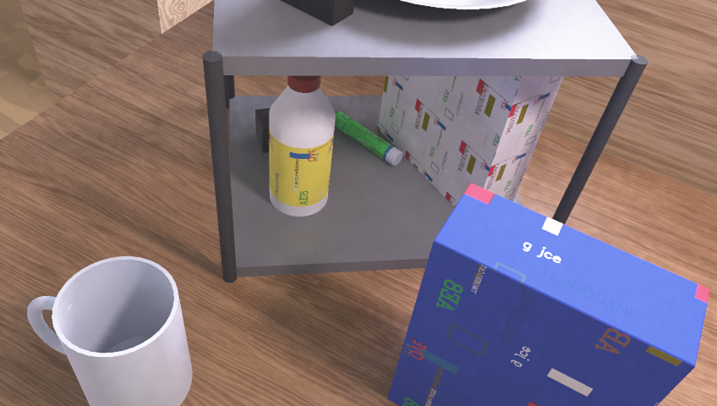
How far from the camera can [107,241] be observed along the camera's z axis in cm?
63.0

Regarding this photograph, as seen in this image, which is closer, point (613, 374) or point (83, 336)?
point (613, 374)

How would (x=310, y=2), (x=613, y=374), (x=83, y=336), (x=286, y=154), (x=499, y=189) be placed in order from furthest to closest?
(x=499, y=189)
(x=286, y=154)
(x=83, y=336)
(x=310, y=2)
(x=613, y=374)

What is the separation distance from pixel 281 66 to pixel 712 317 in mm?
504

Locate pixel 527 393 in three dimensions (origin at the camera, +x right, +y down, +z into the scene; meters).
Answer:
(0.117, 0.132, 0.439)

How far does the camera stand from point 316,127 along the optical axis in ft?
1.897

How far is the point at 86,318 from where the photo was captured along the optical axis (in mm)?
497

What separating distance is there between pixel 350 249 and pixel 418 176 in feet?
0.445

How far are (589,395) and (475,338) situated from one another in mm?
79

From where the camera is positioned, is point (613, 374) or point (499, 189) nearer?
point (613, 374)

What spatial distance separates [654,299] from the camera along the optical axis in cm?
37.6

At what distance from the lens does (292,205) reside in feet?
2.114

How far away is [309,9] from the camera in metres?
0.476

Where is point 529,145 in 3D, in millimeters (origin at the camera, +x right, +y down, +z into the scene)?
(170, -58, 629)

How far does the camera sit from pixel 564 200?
1.949ft

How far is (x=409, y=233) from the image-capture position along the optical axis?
0.657m

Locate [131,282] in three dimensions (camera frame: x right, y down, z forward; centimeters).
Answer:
(-17.9, 6.3, 50.0)

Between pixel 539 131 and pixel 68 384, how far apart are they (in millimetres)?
482

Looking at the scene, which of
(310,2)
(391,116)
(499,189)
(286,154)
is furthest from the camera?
(391,116)

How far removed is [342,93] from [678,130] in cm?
45.3

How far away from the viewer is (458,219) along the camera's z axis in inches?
15.91

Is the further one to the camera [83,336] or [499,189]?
[499,189]

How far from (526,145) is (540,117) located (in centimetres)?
3.4
